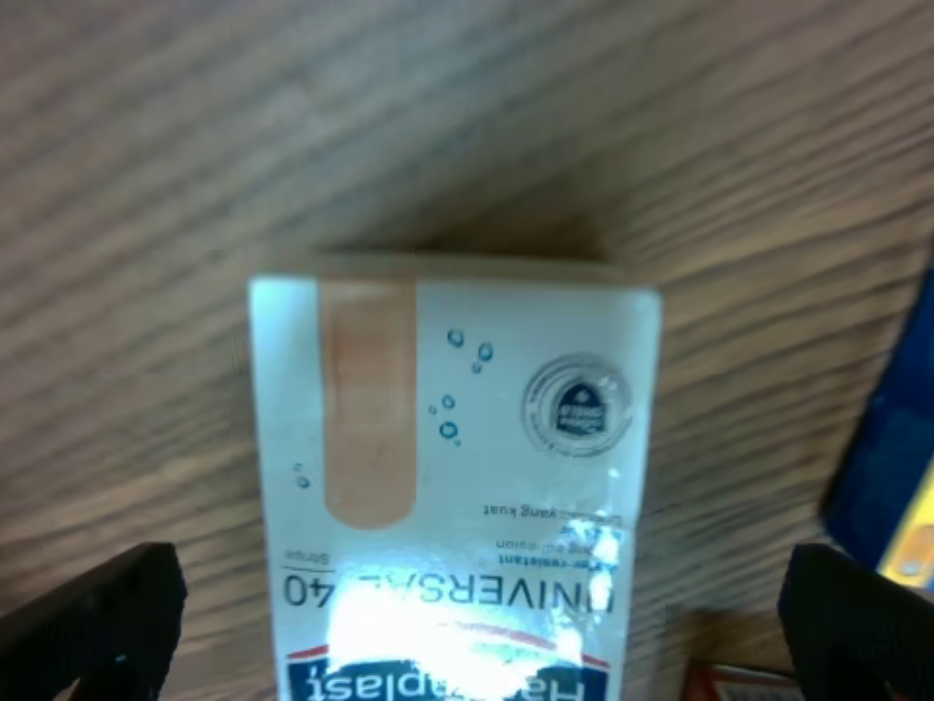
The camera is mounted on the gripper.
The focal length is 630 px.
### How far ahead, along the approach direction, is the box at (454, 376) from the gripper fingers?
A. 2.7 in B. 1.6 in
B

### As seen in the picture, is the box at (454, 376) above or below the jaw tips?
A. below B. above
B

